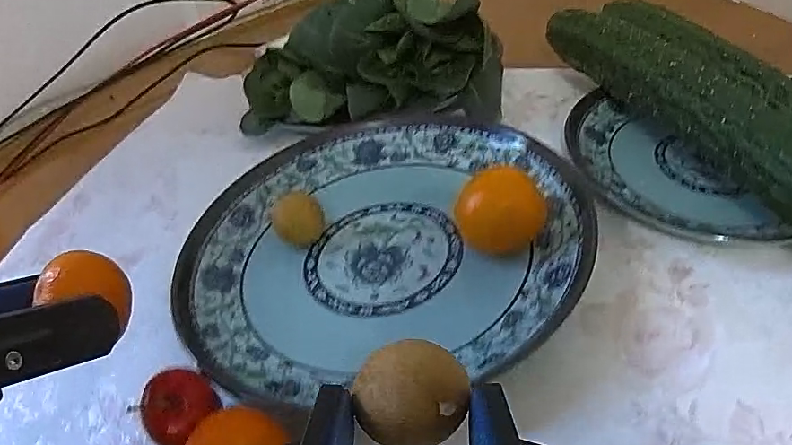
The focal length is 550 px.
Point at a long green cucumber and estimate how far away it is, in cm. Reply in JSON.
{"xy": [772, 142], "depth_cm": 17.7}
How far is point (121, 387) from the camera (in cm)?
20.4
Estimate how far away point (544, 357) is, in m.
0.186
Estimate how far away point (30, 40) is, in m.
0.443
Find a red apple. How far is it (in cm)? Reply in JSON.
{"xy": [180, 402], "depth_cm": 16.4}
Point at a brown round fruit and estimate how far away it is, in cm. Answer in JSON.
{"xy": [411, 393], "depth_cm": 11.7}
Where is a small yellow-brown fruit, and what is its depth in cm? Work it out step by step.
Position in the image: (297, 218)
Opposite edges: (276, 197), (318, 238)
Size in pixels = sqrt((318 - 276)**2 + (238 - 197)**2) = 59 px
Actual size ~ 2.6 cm
Depth = focal length * actual size / size in pixels = 550 * 2.6 / 59 = 24.2 cm
